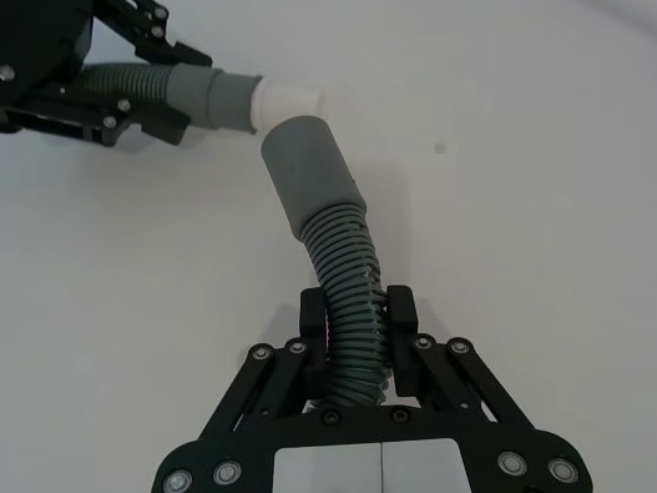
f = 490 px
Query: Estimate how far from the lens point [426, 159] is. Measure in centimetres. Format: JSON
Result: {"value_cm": 18.7}
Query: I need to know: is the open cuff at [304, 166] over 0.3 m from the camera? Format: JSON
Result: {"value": false}
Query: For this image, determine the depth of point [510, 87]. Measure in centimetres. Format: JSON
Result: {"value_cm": 19.6}
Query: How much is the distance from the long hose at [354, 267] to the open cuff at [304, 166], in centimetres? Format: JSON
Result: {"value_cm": 3.9}
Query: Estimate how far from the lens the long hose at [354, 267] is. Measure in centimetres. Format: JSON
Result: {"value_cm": 15.9}
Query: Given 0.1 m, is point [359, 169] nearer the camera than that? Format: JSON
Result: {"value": false}
